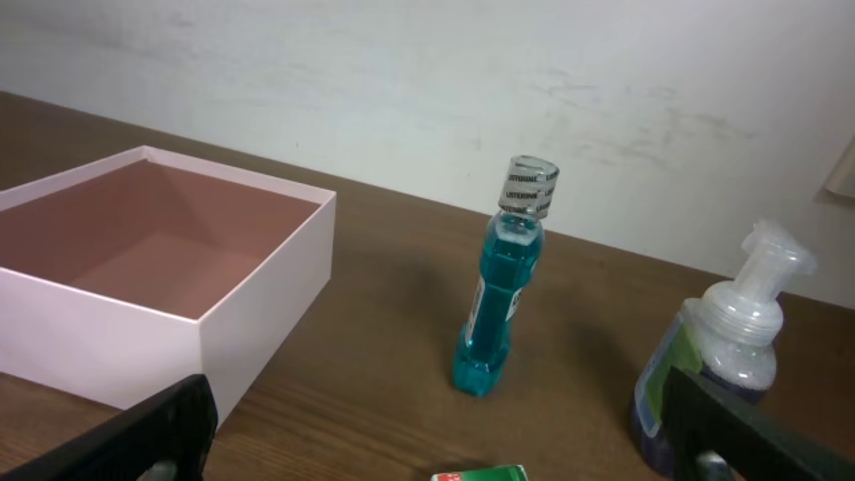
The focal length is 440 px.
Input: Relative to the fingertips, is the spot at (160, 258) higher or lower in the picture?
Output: higher
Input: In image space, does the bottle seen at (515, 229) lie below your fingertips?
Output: no
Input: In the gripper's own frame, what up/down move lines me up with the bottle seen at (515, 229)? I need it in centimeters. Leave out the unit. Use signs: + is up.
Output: -3.6
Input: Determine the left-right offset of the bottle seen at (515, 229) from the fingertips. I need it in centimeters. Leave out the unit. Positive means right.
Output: +5.6
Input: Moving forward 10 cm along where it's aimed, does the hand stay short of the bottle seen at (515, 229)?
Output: yes
